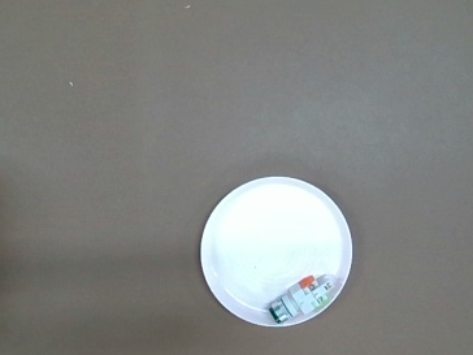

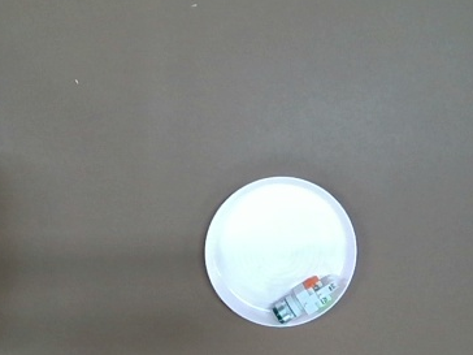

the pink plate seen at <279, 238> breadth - 18.6 cm
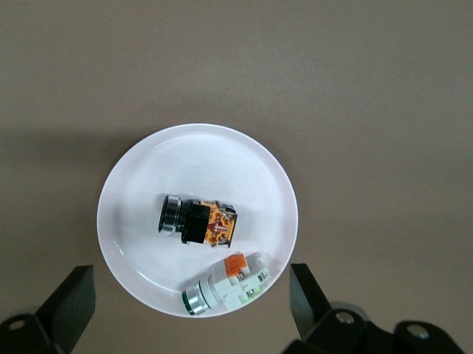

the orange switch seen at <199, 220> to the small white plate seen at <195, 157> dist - 5.9 cm
